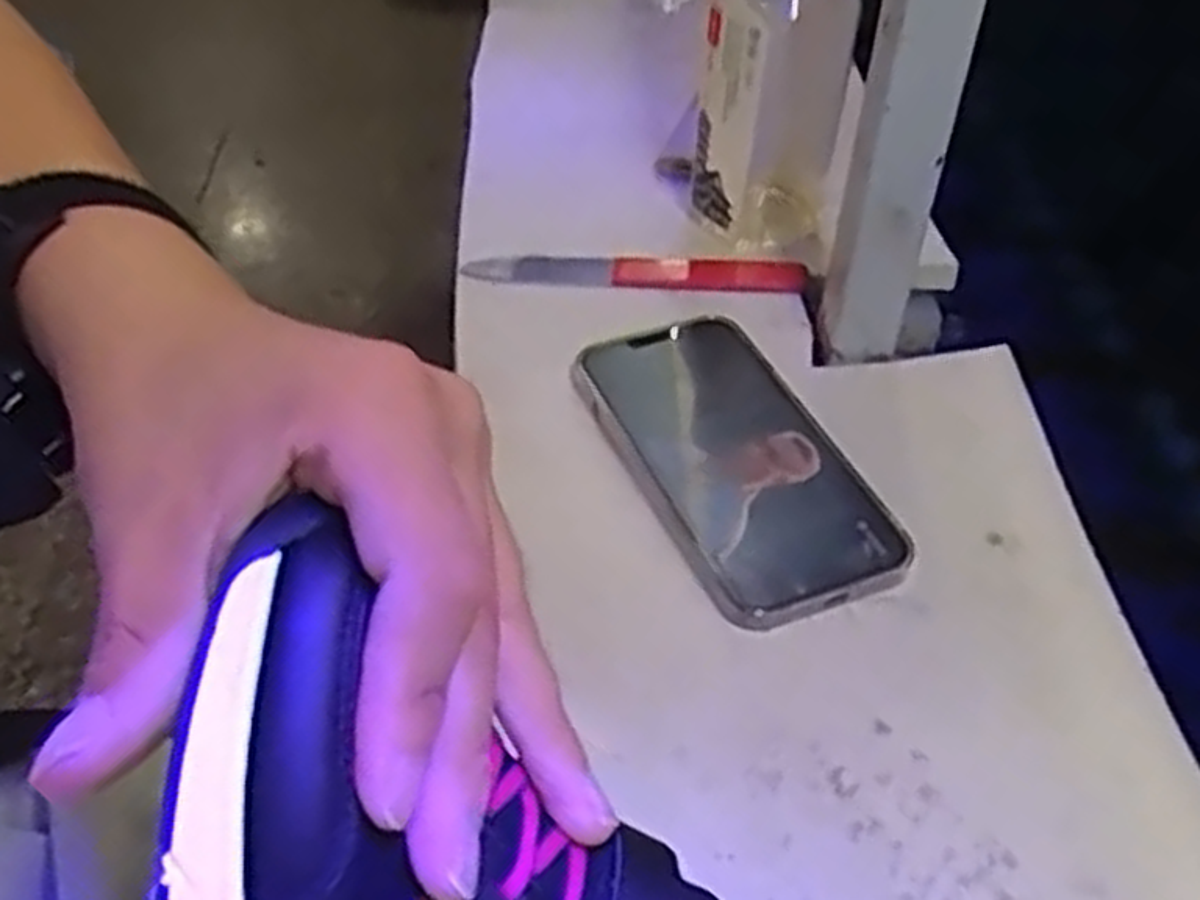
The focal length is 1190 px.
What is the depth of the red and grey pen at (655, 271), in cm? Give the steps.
Edge pixels: (460, 267), (809, 278)
Real size across the view ≈ 17.5 cm
Size in the image = √((809 − 460)² + (278 − 267)²) = 349 px
Depth = focal length × real size ÷ size in the image = 1190 × 17.5 ÷ 349 = 59.7 cm
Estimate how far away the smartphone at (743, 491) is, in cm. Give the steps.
Edge pixels: (653, 330), (836, 605)
Real size across the view ≈ 13.7 cm
Size in the image = √((836 − 653)² + (605 − 330)²) = 330 px
Depth = focal length × real size ÷ size in the image = 1190 × 13.7 ÷ 330 = 49.4 cm
